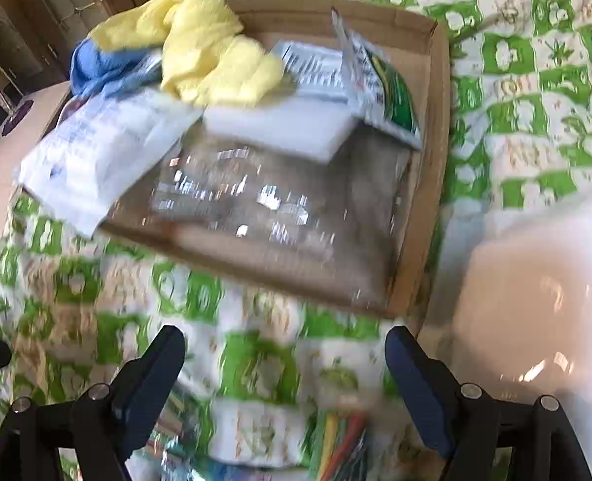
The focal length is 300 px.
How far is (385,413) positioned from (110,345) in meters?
0.165

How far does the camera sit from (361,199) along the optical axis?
0.496 ft

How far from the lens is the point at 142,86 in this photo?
17.8 cm

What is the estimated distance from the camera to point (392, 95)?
0.158 metres

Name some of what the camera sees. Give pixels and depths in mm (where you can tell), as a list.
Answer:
- clear bag (267, 209)
- yellow towel (209, 57): 158 mm
- white packet (100, 156): 145 mm
- blue towel (100, 61): 165 mm
- shallow cardboard box (430, 121): 150 mm
- green-printed sachet (386, 96): 153 mm

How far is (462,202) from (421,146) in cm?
4.2

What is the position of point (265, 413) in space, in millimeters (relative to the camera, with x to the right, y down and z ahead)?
(-14, 86, 133)

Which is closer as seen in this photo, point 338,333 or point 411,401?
point 411,401

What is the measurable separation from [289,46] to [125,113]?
12.4 cm

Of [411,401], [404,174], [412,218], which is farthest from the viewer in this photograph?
[404,174]

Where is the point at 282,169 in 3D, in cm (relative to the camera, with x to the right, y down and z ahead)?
(-0.6, -3.3, 14.0)

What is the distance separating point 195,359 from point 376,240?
11.3 cm

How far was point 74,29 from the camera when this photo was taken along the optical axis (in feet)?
3.099

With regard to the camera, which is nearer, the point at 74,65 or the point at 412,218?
the point at 412,218

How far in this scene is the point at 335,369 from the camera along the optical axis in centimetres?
14.1

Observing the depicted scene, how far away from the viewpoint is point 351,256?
13.3 centimetres

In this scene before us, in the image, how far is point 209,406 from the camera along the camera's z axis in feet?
0.445

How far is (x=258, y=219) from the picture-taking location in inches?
5.91
